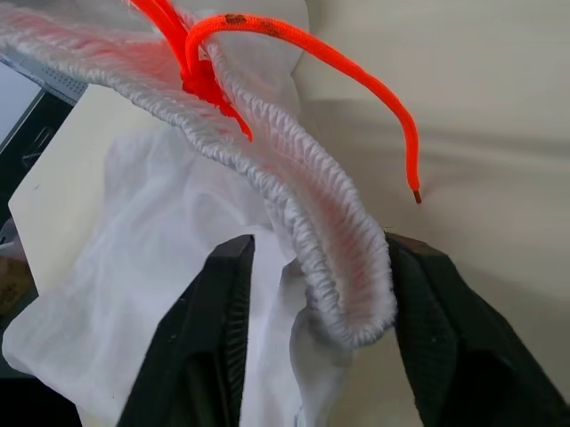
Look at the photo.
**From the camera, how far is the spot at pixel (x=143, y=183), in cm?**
I'd estimate 28.9 centimetres.

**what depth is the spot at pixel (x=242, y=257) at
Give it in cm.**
It's about 7.5 centimetres away.

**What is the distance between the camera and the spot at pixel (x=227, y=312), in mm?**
The depth is 65 millimetres.

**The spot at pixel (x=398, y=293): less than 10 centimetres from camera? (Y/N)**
Y

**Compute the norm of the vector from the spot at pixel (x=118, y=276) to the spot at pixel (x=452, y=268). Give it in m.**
My estimate is 0.230 metres.

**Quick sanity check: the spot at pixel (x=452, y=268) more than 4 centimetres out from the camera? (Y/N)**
Y

